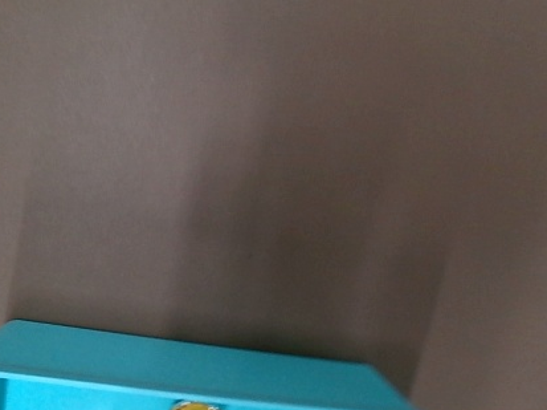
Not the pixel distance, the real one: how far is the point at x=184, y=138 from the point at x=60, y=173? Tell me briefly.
My estimate is 9.2 cm.
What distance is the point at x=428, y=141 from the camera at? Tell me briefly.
Roughly 40.8 cm.
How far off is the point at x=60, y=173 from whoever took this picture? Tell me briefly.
Its depth is about 36.9 cm.
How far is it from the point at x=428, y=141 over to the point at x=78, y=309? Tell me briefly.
About 30.1 cm, straight-line.
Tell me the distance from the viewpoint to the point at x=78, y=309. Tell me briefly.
Around 38.5 cm.
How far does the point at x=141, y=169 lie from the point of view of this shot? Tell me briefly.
37.8 cm from the camera.
